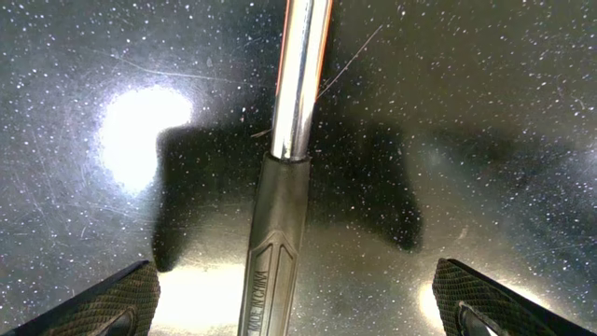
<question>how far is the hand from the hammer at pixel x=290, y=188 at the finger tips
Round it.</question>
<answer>3 centimeters</answer>
